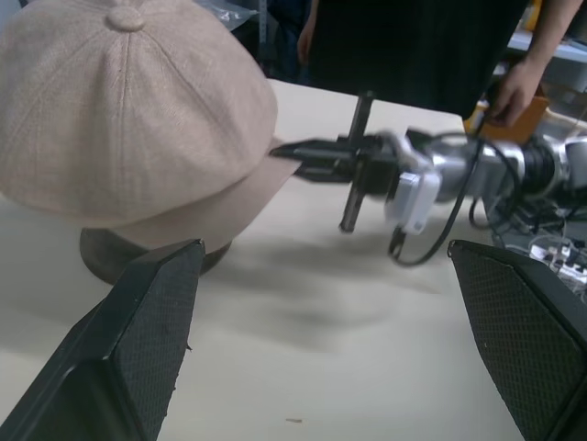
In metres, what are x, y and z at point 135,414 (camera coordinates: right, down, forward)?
(-0.028, 0.034, 0.062)

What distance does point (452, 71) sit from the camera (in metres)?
0.831

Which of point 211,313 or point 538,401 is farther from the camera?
point 211,313

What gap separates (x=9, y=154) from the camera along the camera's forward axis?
0.645 ft

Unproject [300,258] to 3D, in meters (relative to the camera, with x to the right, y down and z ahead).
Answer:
(0.007, 0.038, 0.374)

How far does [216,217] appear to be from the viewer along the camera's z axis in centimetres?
24.4

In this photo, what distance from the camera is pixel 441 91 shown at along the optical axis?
2.794 feet

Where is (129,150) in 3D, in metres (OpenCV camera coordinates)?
(-0.089, -0.039, 0.196)

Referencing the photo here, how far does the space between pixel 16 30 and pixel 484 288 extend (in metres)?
0.274

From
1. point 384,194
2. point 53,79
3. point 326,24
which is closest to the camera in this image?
point 53,79

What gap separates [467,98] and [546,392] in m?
0.937

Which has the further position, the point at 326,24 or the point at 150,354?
the point at 326,24

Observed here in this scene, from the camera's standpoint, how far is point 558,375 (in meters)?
0.062

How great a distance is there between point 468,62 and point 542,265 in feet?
2.984

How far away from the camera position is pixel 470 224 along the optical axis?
0.448 m

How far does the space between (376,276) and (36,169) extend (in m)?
0.299

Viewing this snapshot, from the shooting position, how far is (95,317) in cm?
6.2

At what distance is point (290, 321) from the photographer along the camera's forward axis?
32.3 cm

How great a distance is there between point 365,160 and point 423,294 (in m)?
0.161

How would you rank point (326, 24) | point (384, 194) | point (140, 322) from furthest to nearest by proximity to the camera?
1. point (326, 24)
2. point (384, 194)
3. point (140, 322)

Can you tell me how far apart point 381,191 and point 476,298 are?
0.214m

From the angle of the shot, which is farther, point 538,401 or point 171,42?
point 171,42

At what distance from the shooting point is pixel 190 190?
0.218m
